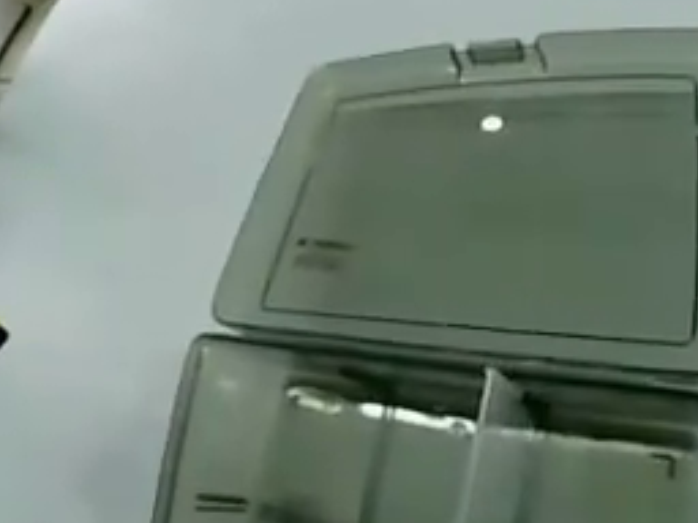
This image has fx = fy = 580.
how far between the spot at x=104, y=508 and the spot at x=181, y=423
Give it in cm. Around 12.1 cm
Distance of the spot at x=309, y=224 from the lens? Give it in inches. Around 8.1 in
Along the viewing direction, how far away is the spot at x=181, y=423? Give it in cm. Around 17.9 cm
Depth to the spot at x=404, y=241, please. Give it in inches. Around 7.2 in
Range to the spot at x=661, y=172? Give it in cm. Around 14.7 cm
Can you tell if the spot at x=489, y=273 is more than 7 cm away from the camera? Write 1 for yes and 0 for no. 1
